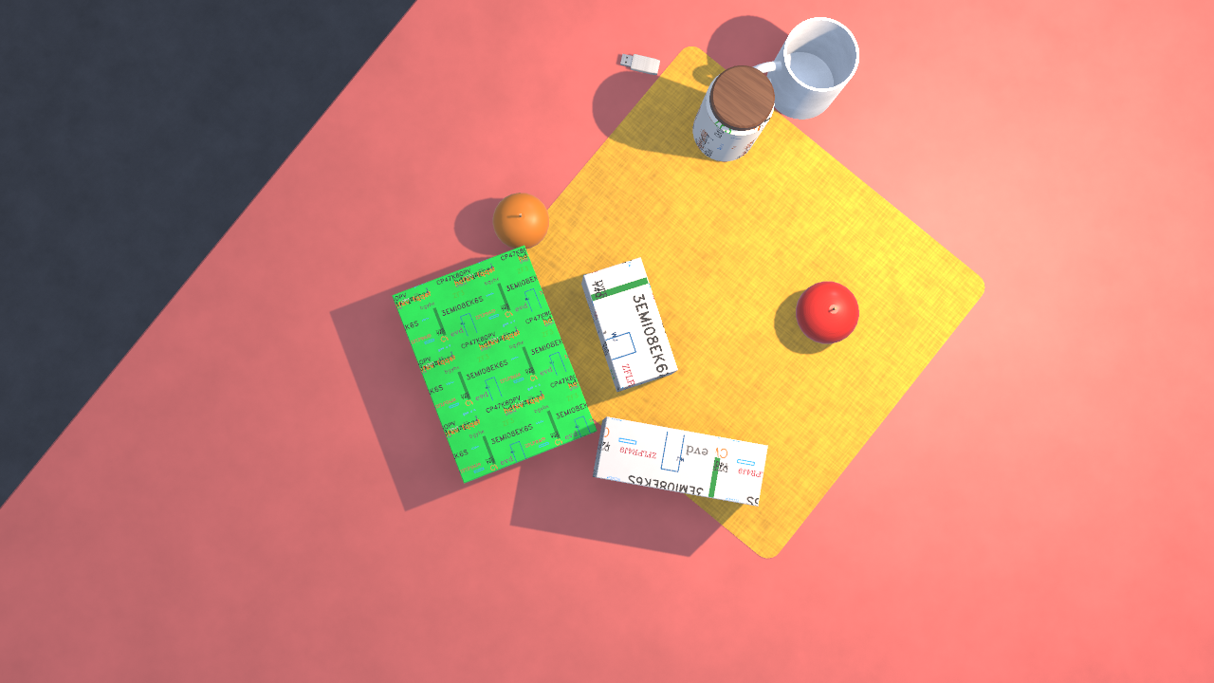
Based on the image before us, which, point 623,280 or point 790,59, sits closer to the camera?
point 623,280

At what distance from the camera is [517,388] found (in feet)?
4.478

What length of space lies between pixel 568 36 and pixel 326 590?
0.655m

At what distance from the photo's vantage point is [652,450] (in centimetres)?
133.1

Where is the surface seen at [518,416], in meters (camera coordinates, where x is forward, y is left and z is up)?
(1.362, 0.091, -0.078)

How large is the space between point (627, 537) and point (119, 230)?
3.964 ft

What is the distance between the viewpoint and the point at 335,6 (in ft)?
7.380

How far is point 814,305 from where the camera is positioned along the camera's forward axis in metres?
1.389

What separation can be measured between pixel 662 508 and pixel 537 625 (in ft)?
0.595

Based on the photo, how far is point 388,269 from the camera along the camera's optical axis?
1.428 metres

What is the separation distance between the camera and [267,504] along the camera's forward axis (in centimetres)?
139.9

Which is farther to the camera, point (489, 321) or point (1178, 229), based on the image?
point (1178, 229)

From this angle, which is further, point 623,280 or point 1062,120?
point 1062,120

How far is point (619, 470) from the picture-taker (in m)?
1.327

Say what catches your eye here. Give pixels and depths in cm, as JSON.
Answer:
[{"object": "box", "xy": [494, 363], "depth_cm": 136.6}]

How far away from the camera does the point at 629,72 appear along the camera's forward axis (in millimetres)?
1462

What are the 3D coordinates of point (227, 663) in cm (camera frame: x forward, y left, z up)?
(138.2, 39.7, -33.7)

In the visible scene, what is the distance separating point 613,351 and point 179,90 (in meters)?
1.205
